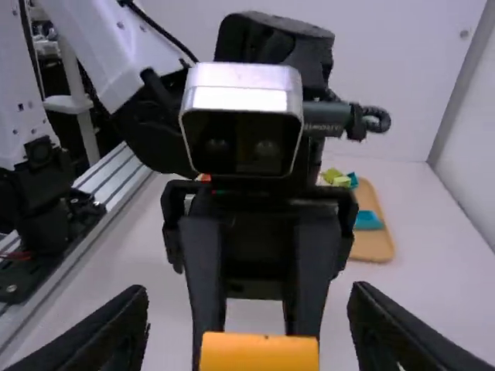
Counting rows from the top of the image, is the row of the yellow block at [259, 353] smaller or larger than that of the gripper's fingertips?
The row number is larger for the yellow block at [259, 353].
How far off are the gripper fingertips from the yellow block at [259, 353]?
Distance is 0.018 m.
